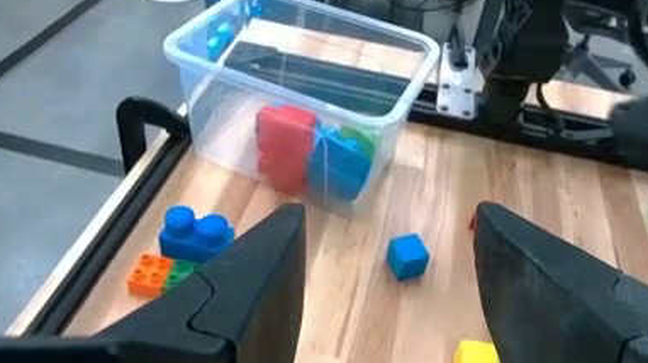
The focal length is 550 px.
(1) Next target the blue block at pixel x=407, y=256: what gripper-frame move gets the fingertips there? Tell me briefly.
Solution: 48 millimetres to the right, 235 millimetres down and 361 millimetres forward from the fingertips.
